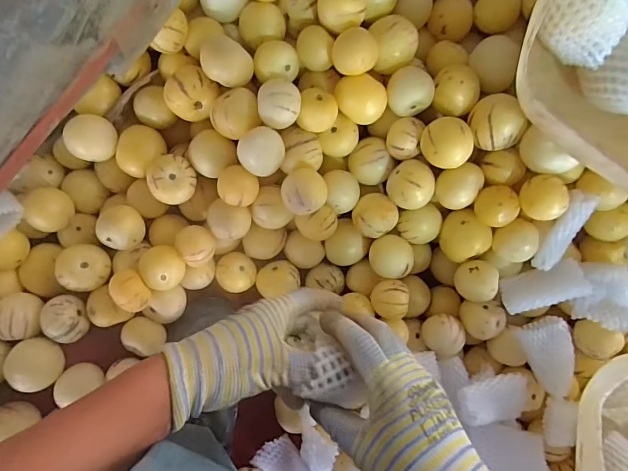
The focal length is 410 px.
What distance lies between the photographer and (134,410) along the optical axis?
0.264 meters

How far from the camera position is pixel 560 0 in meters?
0.310

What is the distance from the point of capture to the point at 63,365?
453 mm

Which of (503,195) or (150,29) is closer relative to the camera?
(150,29)

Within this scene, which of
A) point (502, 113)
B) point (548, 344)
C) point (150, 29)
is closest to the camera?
point (150, 29)

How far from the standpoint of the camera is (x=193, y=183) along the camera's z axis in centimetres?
44.5

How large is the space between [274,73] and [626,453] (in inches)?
21.54

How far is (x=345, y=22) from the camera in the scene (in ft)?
1.358

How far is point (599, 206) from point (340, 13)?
335mm

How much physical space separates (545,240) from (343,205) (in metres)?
0.218

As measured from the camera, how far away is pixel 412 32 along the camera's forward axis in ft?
1.414

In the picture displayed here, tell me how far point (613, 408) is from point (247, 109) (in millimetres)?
519

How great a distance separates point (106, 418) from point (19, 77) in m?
0.203

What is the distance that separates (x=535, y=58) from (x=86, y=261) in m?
0.479

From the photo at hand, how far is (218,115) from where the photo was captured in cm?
41.5

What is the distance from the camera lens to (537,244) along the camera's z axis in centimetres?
44.8

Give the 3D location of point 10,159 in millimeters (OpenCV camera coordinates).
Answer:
(-175, -44, 232)

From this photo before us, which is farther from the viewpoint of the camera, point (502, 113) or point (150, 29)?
point (502, 113)

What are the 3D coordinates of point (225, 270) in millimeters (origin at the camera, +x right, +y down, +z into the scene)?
(-107, 42, 493)

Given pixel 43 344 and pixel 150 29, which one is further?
pixel 43 344

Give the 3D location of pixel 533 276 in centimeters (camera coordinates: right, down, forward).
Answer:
(25.4, 4.8, 48.4)

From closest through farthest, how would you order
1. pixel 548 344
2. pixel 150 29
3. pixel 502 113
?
pixel 150 29 → pixel 502 113 → pixel 548 344

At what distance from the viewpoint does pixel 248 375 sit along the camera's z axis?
28.4 cm
